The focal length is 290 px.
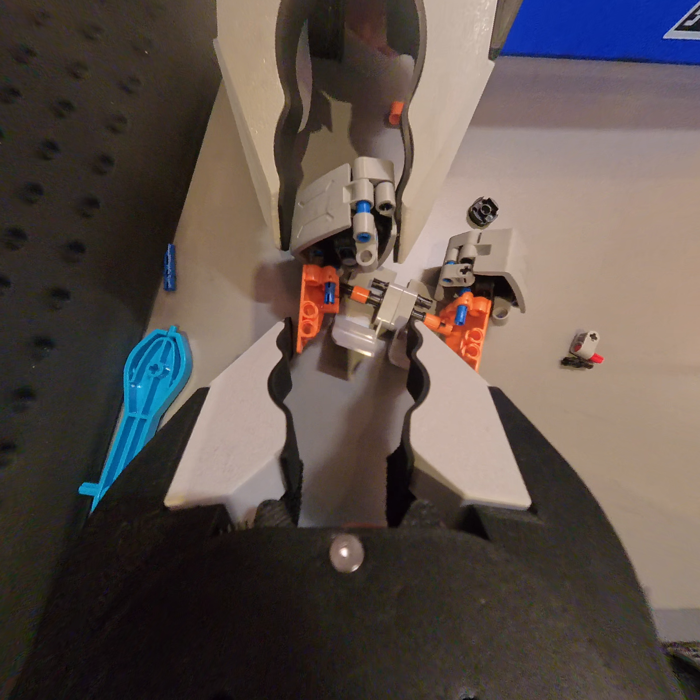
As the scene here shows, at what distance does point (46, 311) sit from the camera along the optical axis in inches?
4.94

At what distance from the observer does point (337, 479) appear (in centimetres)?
14.9

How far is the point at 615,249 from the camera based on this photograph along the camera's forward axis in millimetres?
182

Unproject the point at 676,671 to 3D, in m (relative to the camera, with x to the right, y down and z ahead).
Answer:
(0.148, 0.146, 0.133)

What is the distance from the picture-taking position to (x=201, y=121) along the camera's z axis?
6.26 inches

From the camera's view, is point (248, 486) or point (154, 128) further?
point (154, 128)

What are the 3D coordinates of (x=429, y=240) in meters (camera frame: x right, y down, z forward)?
(0.046, -0.063, 0.170)

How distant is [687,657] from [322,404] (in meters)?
0.21

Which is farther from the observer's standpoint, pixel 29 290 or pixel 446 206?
pixel 446 206

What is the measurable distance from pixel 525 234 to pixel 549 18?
121 millimetres

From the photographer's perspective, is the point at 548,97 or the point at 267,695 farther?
the point at 548,97

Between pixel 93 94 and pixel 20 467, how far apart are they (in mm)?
169

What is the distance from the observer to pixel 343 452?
0.15m

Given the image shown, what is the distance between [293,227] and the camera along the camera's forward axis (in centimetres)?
12.3

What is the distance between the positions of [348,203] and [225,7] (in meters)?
0.06

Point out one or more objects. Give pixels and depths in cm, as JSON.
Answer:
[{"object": "beige table", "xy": [568, 151], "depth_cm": 18.6}, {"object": "blue pin", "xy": [170, 267], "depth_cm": 14.8}, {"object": "grey core block", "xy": [394, 303], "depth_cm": 14.0}, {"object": "black dimpled mat", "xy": [57, 189], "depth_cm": 13.2}, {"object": "orange panel", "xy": [314, 303], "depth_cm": 12.9}, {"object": "small grey-red connector", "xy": [585, 342], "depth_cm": 16.3}]

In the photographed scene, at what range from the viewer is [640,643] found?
0.04 m

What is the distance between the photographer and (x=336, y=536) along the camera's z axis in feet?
0.17
